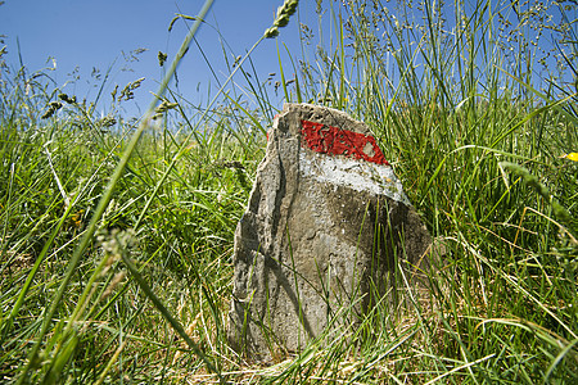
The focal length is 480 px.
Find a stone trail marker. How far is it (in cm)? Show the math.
Position in the image: (317, 232)
Edge pixels: (274, 356), (353, 119)
Apparent span = √((353 - 274)² + (356 - 119)²) = 250 px
Physical span ≈ 35.0 cm
Depth = focal length × physical span / apparent span = 480 × 35.0 / 250 = 67.2 cm
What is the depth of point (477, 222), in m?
0.68
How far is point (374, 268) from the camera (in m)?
0.68
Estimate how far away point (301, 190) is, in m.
0.68
